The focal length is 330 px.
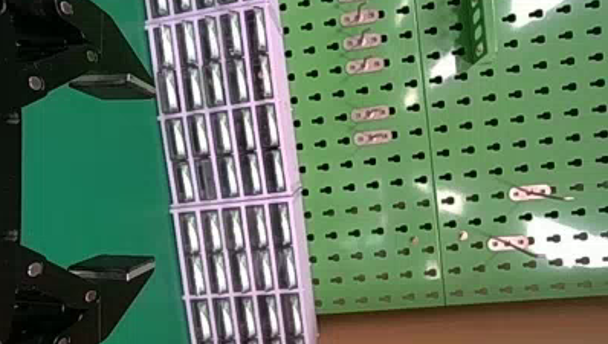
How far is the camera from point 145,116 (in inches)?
21.45

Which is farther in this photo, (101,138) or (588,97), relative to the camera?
(588,97)

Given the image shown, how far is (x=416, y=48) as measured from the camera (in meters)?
0.679

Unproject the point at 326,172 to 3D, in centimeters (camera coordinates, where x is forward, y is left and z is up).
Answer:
(71.2, -4.7, 0.0)

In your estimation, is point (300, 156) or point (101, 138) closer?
point (101, 138)

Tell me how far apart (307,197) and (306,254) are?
12.1cm

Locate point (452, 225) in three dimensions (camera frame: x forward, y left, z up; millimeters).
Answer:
(690, -310, -112)

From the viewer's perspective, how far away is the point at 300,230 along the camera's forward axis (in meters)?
0.629

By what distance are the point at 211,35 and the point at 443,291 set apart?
2.228 ft

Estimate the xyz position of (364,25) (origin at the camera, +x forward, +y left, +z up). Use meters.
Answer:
(0.687, -0.124, 0.303)

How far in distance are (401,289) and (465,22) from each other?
0.565m

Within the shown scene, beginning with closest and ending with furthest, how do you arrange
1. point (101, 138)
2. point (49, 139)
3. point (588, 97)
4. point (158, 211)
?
point (49, 139) → point (101, 138) → point (158, 211) → point (588, 97)

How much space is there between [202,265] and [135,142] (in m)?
0.239

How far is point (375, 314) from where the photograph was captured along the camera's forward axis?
76.6 cm

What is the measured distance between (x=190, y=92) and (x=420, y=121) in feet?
1.493

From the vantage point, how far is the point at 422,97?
683 mm

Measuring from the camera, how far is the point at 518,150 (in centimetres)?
66.8

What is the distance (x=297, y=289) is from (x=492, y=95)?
54.3 centimetres

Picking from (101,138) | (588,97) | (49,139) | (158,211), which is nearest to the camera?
(49,139)

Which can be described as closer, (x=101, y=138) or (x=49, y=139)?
(x=49, y=139)

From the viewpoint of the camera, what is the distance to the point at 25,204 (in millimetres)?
316

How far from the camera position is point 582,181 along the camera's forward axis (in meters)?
0.657

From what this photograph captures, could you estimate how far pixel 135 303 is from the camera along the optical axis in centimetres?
46.3
